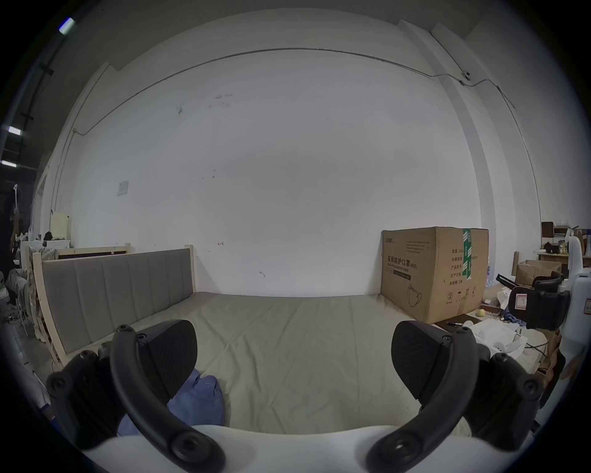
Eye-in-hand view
Q1. From the camera, how far is the point at (x=345, y=99)? Give it in feet. Answer in JSON.
A1. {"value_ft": 4.2}

Q2. Depth estimate for the point at (x=335, y=263), please. Give it in feet. Answer in JSON.
A2. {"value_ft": 4.2}

Q3. How far off is the point at (x=385, y=192) from whoever took this picture? Give it in feet. Answer in JSON.
A3. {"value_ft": 4.2}

Q4. Which is farther out, the point at (x=402, y=333) or the point at (x=215, y=206)? Answer in JSON.
A4. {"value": "point at (x=215, y=206)"}

